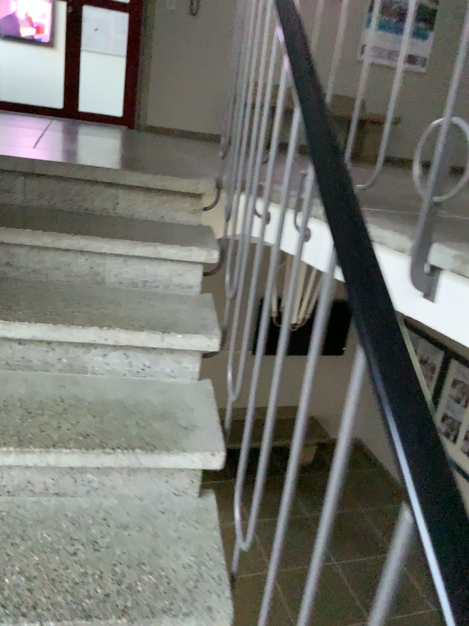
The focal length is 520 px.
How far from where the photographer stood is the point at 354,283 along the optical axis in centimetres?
57

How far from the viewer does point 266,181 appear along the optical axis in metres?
1.17

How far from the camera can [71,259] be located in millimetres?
1610

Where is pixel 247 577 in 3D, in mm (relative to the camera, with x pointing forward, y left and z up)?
(993, -25, -515)

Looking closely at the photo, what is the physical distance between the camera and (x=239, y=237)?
1.32 metres

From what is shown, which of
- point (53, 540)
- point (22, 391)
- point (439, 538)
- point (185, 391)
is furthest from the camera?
point (185, 391)

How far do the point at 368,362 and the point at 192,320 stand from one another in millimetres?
990

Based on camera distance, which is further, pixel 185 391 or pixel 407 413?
pixel 185 391

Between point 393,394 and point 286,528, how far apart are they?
1.34 ft

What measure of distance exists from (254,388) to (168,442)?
29 cm

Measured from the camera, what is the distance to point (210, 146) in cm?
253

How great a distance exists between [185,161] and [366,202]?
84 centimetres

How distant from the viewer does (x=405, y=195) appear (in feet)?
7.36

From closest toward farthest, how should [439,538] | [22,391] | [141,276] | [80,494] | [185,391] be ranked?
[439,538]
[80,494]
[22,391]
[185,391]
[141,276]

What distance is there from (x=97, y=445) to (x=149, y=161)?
1390mm

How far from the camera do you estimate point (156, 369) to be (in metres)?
1.46

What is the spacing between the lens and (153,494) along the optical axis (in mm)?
1254

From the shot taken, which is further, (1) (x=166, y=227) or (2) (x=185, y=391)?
(1) (x=166, y=227)

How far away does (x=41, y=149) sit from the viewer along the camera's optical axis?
8.28ft

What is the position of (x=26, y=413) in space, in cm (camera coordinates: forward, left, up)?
(124, 49, -25)

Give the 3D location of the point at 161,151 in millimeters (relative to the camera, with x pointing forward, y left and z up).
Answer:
(2348, 326, 695)

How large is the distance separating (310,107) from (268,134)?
226mm

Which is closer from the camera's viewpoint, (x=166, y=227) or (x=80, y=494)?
(x=80, y=494)
